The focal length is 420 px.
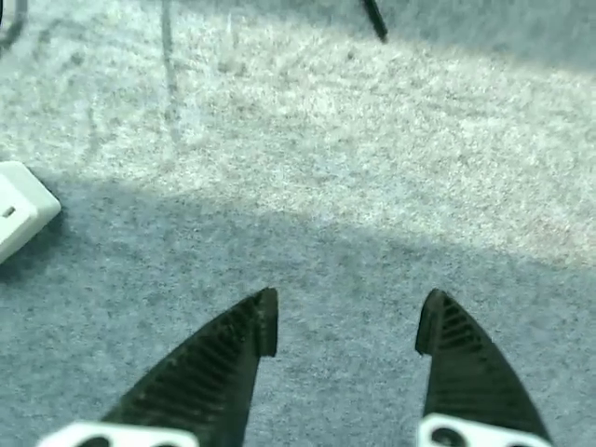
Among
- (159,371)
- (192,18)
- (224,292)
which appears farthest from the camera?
(224,292)

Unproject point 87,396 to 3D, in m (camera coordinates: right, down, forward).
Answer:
(-0.113, 0.088, 0.215)

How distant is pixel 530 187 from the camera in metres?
0.20

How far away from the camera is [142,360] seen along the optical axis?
0.697ft

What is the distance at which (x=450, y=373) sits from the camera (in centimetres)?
9.3

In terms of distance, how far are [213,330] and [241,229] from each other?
0.10m

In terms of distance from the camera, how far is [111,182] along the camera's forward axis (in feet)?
0.64

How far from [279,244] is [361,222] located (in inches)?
1.61

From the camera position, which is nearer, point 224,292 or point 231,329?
point 231,329

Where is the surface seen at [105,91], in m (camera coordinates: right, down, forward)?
(-0.090, -0.058, 0.186)

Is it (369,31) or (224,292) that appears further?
(224,292)

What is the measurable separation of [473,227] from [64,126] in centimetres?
19.4

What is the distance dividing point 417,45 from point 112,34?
0.13m

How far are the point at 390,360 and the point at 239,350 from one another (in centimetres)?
13.5

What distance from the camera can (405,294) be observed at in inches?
8.24

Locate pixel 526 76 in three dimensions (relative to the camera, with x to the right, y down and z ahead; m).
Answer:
(0.098, -0.066, 0.190)

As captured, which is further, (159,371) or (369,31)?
(369,31)

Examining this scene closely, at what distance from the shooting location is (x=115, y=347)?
0.21 metres

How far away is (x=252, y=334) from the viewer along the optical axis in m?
0.11

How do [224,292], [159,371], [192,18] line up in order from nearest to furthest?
1. [159,371]
2. [192,18]
3. [224,292]

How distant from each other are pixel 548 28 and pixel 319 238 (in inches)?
5.46

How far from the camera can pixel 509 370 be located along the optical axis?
3.68 inches

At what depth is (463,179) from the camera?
0.20 m
